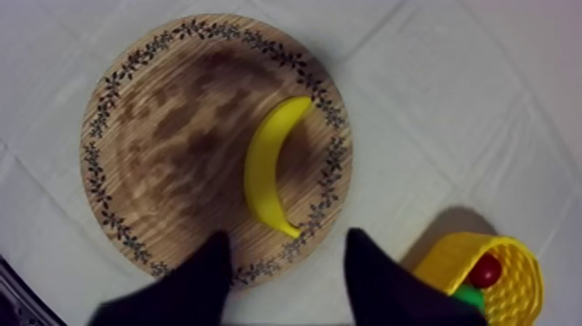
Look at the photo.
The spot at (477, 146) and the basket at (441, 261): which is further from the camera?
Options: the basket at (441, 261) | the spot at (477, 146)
the spot at (477, 146)
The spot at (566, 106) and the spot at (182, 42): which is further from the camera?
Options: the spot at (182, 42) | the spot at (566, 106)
the spot at (566, 106)
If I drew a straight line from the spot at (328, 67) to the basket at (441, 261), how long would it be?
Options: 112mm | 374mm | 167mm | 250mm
250mm
